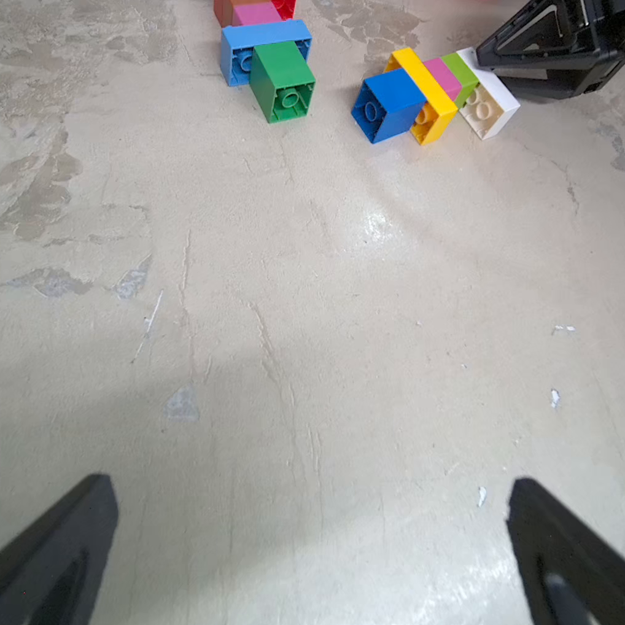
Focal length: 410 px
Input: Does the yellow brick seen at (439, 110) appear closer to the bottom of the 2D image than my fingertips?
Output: no
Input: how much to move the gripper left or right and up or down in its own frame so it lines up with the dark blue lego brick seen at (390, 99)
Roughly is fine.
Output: right by 52 mm / up by 53 mm
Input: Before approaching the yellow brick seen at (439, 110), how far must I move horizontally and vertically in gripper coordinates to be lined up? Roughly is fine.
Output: right by 89 mm / up by 46 mm
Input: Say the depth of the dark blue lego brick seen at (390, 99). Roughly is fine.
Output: 291 mm
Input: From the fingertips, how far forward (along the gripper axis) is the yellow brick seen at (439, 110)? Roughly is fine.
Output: 251 mm
